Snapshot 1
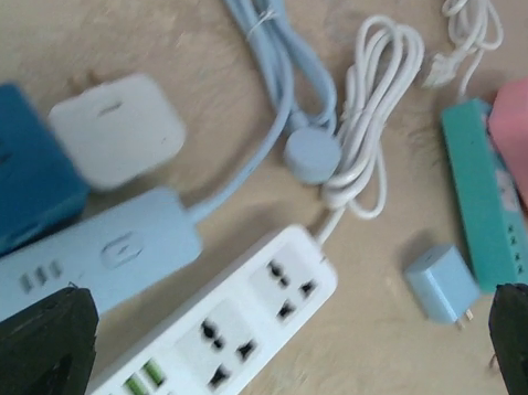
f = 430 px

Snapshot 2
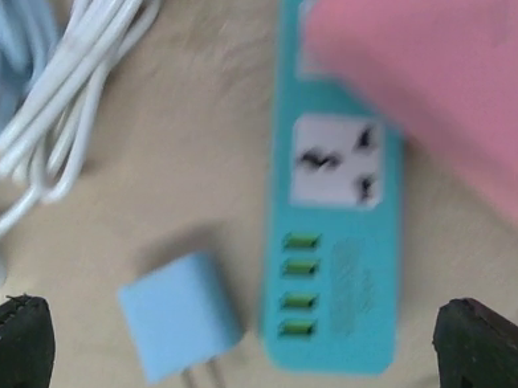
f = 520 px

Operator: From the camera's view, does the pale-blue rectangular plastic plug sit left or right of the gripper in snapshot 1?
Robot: right
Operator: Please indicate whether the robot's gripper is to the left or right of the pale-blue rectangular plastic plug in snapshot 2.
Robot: right
